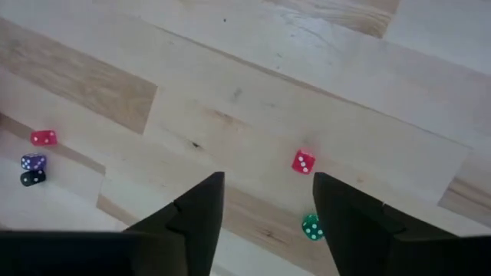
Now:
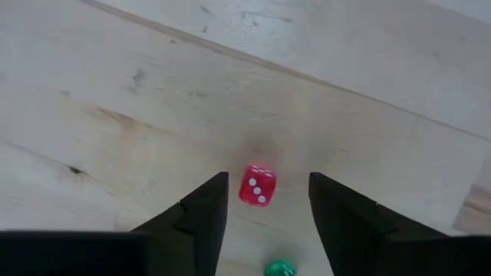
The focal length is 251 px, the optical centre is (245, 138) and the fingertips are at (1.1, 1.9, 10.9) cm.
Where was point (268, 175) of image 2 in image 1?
[310, 156]
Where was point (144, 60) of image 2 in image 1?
[241, 84]
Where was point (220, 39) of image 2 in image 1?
[287, 73]
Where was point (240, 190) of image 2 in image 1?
[293, 163]
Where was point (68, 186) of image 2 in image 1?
[191, 154]
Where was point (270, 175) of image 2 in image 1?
[311, 156]
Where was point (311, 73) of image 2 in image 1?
[343, 96]
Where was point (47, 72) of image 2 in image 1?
[186, 88]
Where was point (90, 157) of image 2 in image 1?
[205, 138]
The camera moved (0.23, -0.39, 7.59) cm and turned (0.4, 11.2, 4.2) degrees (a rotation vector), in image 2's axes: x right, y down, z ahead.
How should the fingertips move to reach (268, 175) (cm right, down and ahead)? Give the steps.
In image 1: (310, 156)
Lens distortion: small
With the camera's turn undone = (310, 156) rotated by (-0.4, -11.2, -4.2) degrees = (261, 154)
Disparity in y = 154 − 175 = -21 px
Pixels from centre = 154 − 138 = 16 px
Depth = (focal length × move down − pixels from centre × move ahead) / disparity = (251 × (-0.39) − 16 × 7.59) / (-21) = (-97.89 − 121.44) / (-21) = -219.33 / (-21) = 10.4 cm
Right of the camera = (x − centre x) × depth / focal length = (268 − 245) × 10.4 / 251 = 1.0 cm
Down from the camera = (y − centre y) × depth / focal length = (175 − 138) × 10.4 / 251 = 1.5 cm
Offset = (right, down, depth) − fingertips = (1.0, 1.5, 10.4) − (1.1, 1.9, 10.9) = (-0.1, -0.4, -0.5) cm
Would the fingertips close on that exact spot? yes
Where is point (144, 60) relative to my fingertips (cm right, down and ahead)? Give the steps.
In image 1: (241, 84)
Lens distortion: small
With the camera's turn undone = (241, 84) rotated by (-0.4, -11.2, -4.2) degrees = (187, 87)
Disparity in x = 187 − 144 = 43 px
Pixels from centre = 187 − 245 = -58 px
Depth = (focal length × move right − pixels from centre × move ahead) / disparity = (251 × 0.23 − (-58) × 7.59) / 43 = (57.73 − (-440.22)) / 43 = 497.95 / 43 = 11.6 cm
Right of the camera = (x − centre x) × depth / focal length = (144 − 245) × 11.6 / 251 = -4.7 cm
Down from the camera = (y − centre y) × depth / focal length = (60 − 138) × 11.6 / 251 = -3.6 cm
Offset = (right, down, depth) − fingertips = (-4.7, -3.6, 11.6) − (1.1, 1.9, 10.9) = (-5.8, -5.5, 0.7) cm
Would the fingertips close on that exact spot? no
